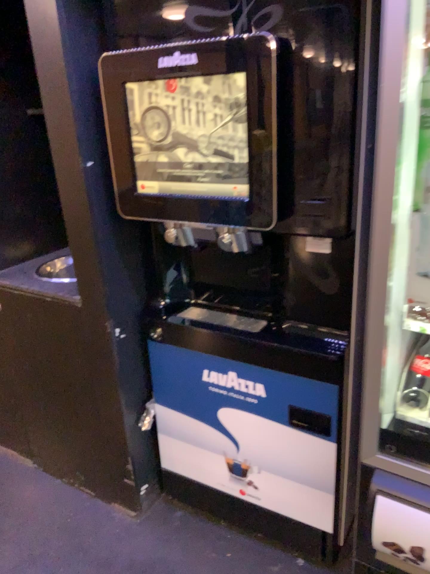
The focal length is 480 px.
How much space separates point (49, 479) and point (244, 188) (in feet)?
4.80

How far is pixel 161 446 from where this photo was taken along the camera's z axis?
1.73 meters

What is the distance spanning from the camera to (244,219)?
1.18 metres

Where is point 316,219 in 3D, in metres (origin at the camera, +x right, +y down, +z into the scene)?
(0.25, -0.15, 1.18)

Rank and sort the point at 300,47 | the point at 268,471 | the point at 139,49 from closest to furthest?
the point at 300,47
the point at 139,49
the point at 268,471

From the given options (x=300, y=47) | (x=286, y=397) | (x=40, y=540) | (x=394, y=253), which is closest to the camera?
(x=300, y=47)

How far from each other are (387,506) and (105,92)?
48.8 inches

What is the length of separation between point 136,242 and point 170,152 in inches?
13.5

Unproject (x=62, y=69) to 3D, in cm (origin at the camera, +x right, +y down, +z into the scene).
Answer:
(-39, -54, 123)

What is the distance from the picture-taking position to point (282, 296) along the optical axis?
1343 mm

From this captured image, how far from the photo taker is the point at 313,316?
1293 mm

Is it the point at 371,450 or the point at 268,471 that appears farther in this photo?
the point at 268,471

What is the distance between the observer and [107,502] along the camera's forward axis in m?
1.79

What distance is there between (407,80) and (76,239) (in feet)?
3.10

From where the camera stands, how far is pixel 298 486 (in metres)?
1.44

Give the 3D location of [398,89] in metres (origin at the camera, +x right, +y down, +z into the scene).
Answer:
(0.35, -0.36, 0.91)

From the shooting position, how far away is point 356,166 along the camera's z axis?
113cm

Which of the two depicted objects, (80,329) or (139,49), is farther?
(80,329)

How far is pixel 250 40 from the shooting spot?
1005mm

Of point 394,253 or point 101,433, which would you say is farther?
point 101,433

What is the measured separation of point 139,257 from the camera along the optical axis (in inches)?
58.8

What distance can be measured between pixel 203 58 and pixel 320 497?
123cm

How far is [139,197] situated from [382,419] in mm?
918
